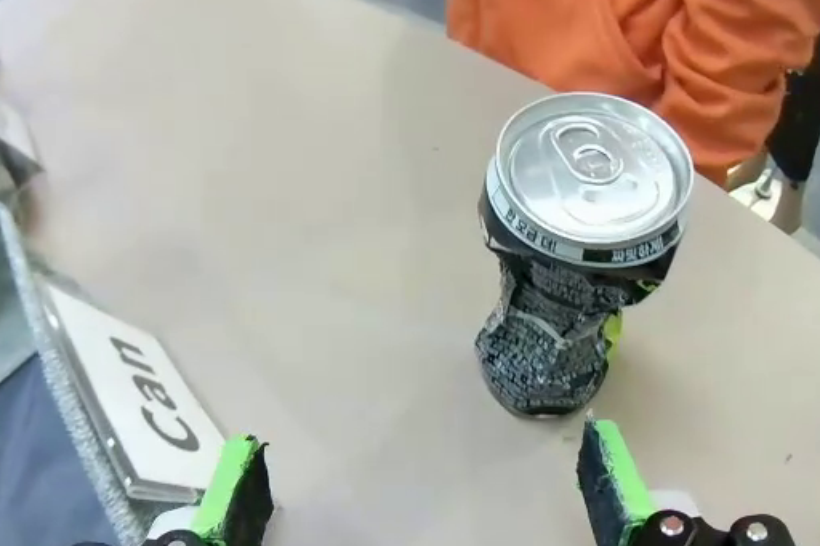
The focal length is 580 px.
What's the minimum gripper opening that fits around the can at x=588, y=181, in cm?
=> 5.2 centimetres
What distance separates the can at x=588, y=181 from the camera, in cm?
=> 15.0 centimetres
